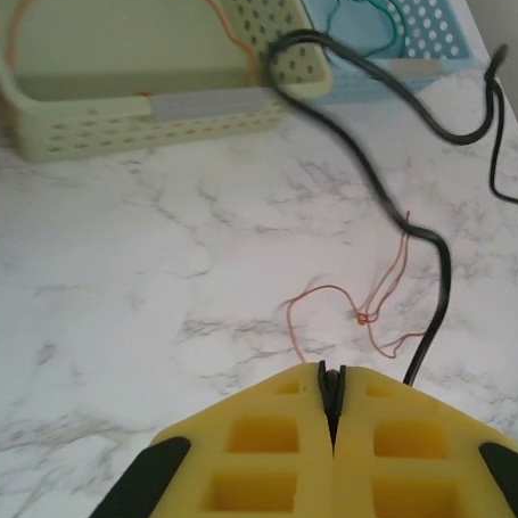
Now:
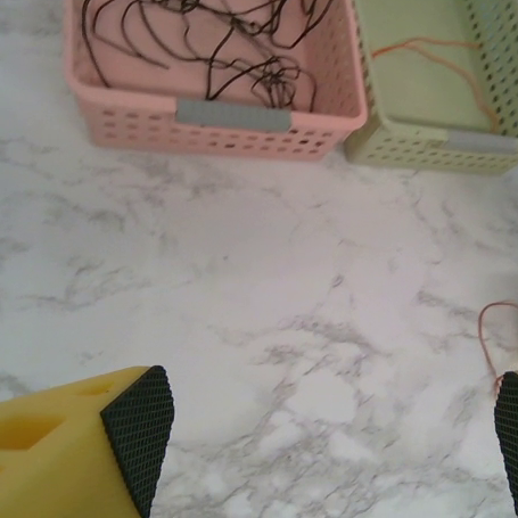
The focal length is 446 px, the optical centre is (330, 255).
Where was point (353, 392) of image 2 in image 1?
hidden
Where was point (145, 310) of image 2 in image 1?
out of view
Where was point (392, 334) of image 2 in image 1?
[153, 396]
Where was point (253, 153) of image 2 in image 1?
out of view
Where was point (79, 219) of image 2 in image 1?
out of view
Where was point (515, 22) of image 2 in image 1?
out of view
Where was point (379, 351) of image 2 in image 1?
[137, 428]
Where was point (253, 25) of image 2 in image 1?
out of view
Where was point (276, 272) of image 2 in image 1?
out of view
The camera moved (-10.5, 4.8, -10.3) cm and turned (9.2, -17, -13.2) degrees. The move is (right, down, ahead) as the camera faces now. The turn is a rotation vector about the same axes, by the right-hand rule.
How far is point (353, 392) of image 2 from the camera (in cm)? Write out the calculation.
Match in image 1: hidden, so can't triangulate
Depth: about 36.3 cm
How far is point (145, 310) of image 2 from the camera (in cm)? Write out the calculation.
Match in image 1: out of view, so can't triangulate
Depth: about 32.3 cm
